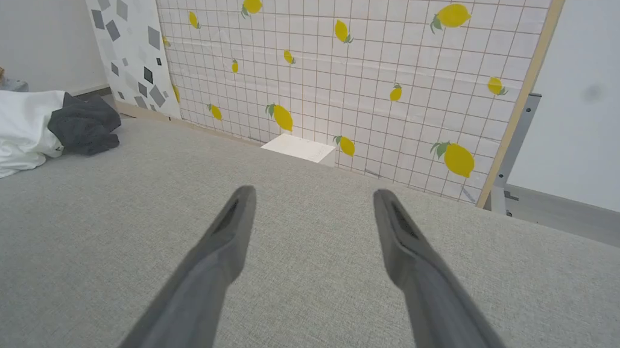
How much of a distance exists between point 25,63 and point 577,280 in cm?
213.6

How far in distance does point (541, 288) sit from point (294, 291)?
224 millimetres

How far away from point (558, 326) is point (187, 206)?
0.370 meters

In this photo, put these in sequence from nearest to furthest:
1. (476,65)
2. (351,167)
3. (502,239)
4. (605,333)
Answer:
(605,333), (502,239), (476,65), (351,167)

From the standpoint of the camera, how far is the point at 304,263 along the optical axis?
0.907 feet

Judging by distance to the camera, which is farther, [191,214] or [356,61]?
[356,61]

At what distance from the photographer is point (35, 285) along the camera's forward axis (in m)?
0.251

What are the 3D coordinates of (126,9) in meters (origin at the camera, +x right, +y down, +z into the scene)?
(-0.740, -0.665, 1.144)

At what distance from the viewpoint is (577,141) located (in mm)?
780

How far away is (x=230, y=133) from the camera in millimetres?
1174

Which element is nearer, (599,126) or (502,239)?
(502,239)

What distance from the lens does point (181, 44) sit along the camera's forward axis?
109.5 cm

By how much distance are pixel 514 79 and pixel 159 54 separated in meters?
1.213

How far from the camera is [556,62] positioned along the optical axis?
28.62 inches

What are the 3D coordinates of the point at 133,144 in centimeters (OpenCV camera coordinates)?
(-29.7, -5.0, 48.9)

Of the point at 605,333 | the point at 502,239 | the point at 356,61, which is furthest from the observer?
the point at 356,61

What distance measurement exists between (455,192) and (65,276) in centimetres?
84.4

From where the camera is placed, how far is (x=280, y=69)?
0.936m

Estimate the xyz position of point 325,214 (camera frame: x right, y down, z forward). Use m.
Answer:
(0.018, 0.046, 0.337)

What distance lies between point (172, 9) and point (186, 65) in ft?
0.650

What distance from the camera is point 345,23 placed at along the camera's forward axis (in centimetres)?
77.6

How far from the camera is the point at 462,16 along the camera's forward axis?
0.646m

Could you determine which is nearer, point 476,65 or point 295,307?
point 295,307
